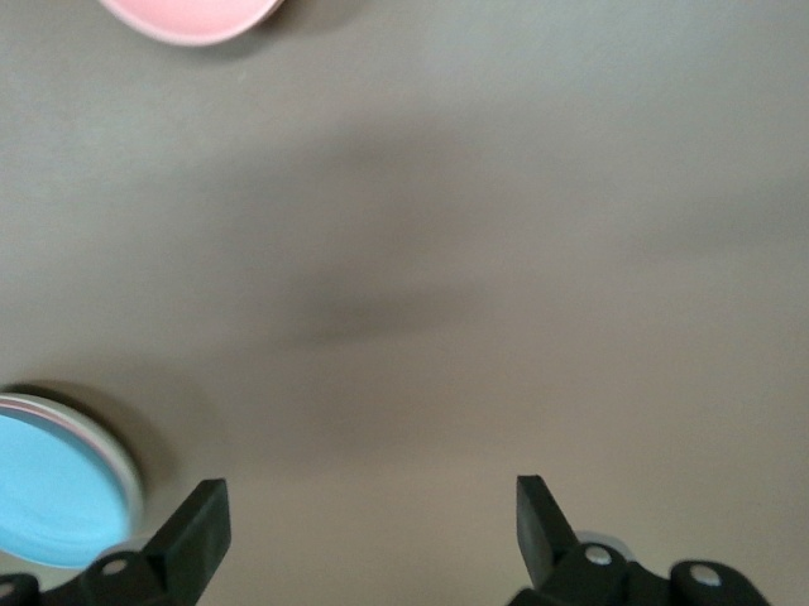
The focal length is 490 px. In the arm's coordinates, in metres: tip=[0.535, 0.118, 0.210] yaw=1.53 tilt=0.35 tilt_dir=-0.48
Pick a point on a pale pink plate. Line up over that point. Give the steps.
Pale pink plate: pixel (175, 22)
Spot straight below the gripper: (433, 265)
Offset right in the image ≈ -0.154 m
Offset up in the image ≈ 0.158 m
Image right, in the arm's axes = (cos(yaw), sin(yaw)) = (cos(1.53), sin(1.53)) = (0.041, 0.999)
Image up, in the arm's axes = (-sin(yaw), cos(yaw)) = (-0.999, 0.041)
Move = offset right * image right + offset up * image up = -0.154 * (0.041, 0.999) + 0.158 * (-0.999, 0.041) = (-0.164, -0.147) m
New position = tip + move = (0.535, 0.118) + (-0.164, -0.147) = (0.371, -0.029) m
Length of the move = sqrt((-0.164)^2 + (-0.147)^2) = 0.220 m
Lined up before the move (within 0.02 m)? 0.220 >= 0.02, so no
